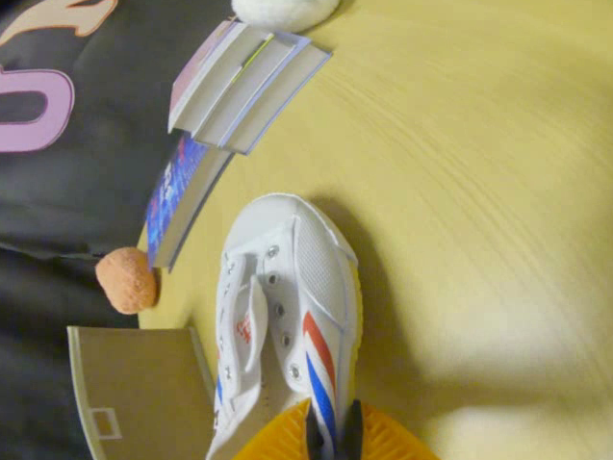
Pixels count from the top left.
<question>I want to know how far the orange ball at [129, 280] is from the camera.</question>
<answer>Around 51.0 cm.</answer>
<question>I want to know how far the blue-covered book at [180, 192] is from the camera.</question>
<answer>Around 41.8 cm.</answer>
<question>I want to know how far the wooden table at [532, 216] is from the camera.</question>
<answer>Around 12.6 cm.</answer>
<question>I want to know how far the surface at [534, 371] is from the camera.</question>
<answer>Around 10.4 cm.</answer>
